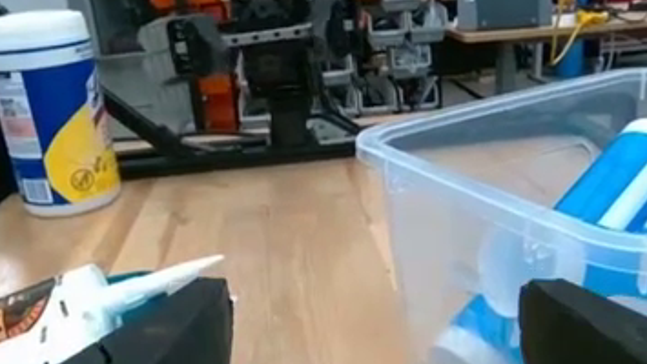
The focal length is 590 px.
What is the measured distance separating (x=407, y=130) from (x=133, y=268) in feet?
1.018

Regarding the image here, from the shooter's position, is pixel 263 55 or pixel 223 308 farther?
pixel 263 55

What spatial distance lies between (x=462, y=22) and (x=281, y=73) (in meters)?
1.806

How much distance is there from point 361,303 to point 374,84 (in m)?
2.156

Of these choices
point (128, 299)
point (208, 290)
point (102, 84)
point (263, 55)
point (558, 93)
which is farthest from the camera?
point (102, 84)

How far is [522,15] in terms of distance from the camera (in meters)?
2.280

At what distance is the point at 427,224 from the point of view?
0.280 meters

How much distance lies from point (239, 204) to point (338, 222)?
0.121 meters

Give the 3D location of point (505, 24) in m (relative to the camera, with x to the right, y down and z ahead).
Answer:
(0.704, -0.609, 2.303)

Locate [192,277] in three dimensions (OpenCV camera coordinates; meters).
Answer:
(-0.076, 0.056, 0.342)

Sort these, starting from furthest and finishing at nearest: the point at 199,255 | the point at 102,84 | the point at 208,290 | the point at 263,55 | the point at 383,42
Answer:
1. the point at 383,42
2. the point at 102,84
3. the point at 263,55
4. the point at 199,255
5. the point at 208,290

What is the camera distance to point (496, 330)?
0.272 metres

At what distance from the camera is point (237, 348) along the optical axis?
1.307ft

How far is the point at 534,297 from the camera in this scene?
0.097 m

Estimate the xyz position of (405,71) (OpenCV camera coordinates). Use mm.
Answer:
(334, -449, 2433)

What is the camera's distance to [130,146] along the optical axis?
0.818 m

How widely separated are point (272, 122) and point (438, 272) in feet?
1.586

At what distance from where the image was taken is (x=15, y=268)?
0.538 meters

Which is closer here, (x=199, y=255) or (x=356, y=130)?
(x=199, y=255)

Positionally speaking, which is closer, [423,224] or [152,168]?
[423,224]

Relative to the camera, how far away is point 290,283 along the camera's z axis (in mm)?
475

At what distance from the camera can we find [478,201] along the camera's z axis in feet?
0.751

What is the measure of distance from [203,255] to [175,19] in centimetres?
22.2
